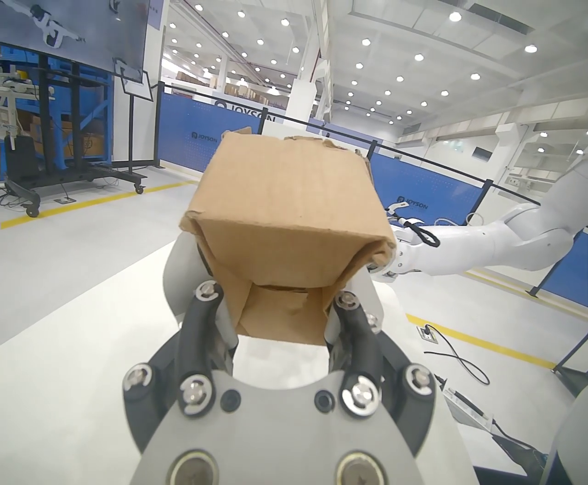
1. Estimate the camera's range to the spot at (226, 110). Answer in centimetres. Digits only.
280.0
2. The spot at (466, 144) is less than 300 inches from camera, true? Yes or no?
Yes.
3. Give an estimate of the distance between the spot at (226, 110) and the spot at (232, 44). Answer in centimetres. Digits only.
332.9
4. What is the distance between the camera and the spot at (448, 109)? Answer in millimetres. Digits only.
4856
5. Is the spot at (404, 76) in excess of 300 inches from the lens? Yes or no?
No.
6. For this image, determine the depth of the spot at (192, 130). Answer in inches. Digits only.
118.0
